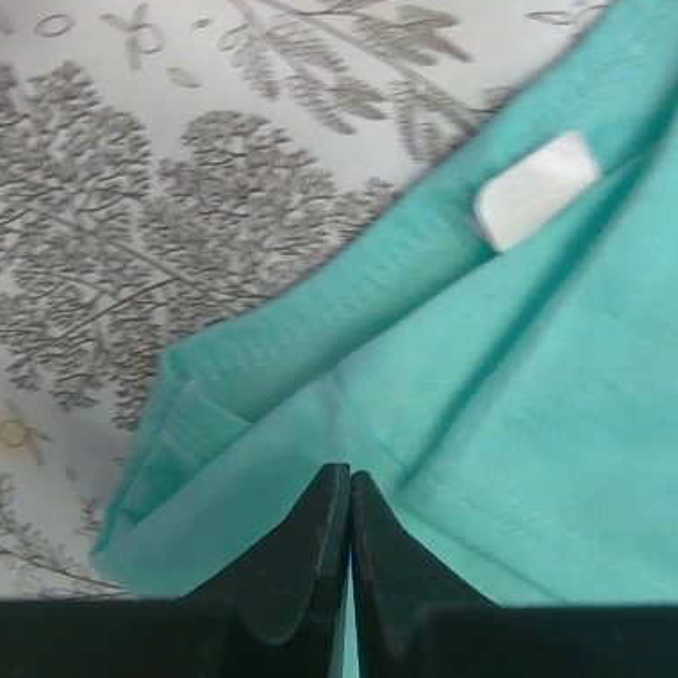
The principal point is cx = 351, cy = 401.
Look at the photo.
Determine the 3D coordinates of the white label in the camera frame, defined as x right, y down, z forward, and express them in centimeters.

(4.2, -4.7, 14.8)

